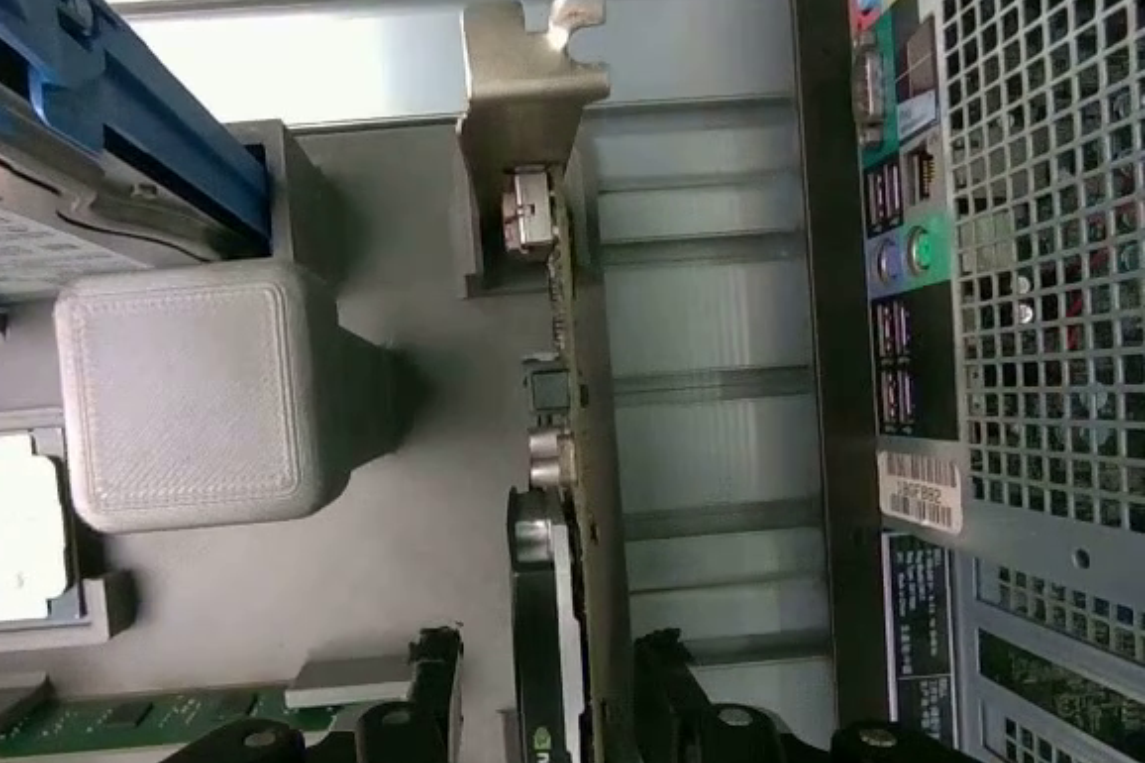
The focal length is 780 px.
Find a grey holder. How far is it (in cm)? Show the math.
Position in the image: (222, 401)
Endpoints: (218, 263), (241, 522)
Span in pixels = √((241 - 218)² + (522 - 263)²) = 260 px
Actual span ≈ 2.8 cm
Distance = focal length × actual span / span in pixels = 780 × 2.8 / 260 = 8.4 cm
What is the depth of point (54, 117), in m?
0.094
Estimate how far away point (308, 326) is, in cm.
8.7
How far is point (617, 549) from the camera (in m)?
0.230
